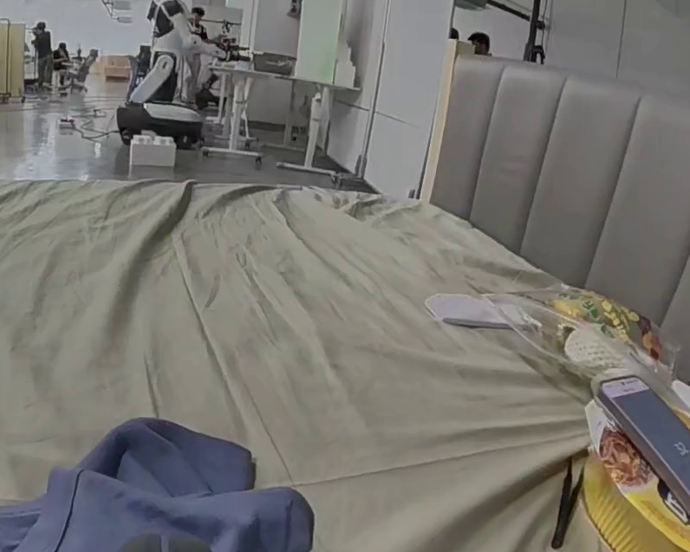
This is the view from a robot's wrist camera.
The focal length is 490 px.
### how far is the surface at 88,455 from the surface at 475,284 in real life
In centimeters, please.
about 56.9 cm

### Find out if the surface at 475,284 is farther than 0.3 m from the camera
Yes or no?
yes

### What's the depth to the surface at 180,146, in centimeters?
about 373.6 cm

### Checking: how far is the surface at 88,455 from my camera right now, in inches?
about 9.4 in

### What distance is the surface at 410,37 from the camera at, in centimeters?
about 288.2 cm

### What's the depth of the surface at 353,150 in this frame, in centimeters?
about 379.0 cm

